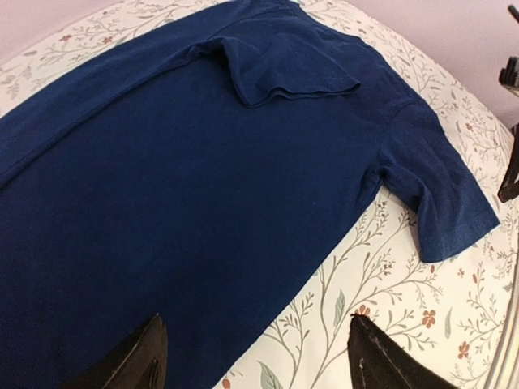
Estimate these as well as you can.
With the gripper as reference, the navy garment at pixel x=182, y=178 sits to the left.
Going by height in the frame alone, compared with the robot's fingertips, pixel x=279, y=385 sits lower.
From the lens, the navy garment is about 22 cm away.
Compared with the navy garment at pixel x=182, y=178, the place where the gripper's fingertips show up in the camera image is lower.
